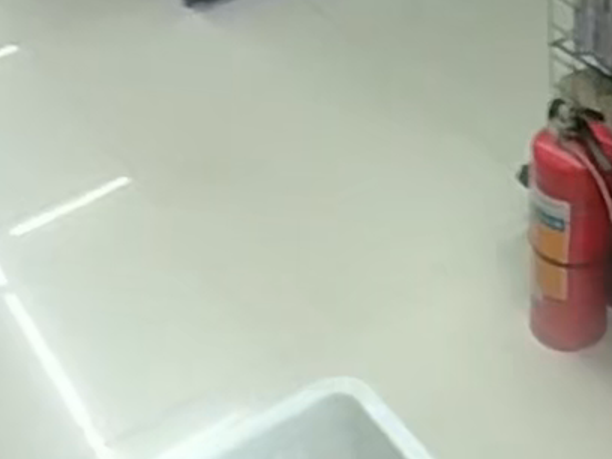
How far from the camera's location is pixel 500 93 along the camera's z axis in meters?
2.745

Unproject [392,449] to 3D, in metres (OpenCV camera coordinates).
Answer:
(0.059, 0.150, 0.724)

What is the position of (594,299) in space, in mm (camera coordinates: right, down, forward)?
(447, 109, 1609)

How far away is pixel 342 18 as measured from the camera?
2791mm

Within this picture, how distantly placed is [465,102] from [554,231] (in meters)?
1.277

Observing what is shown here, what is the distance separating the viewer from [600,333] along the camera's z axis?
5.322 feet

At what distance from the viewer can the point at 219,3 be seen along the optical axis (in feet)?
8.978

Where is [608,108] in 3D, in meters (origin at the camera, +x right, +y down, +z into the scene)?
(0.453, -0.182, 1.553)

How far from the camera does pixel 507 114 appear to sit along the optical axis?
2743mm

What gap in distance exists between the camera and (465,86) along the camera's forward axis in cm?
277.7

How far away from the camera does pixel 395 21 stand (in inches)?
109.18

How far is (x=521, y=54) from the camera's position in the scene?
2.680 m

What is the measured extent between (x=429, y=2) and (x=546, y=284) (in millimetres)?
1291

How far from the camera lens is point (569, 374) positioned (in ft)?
5.705
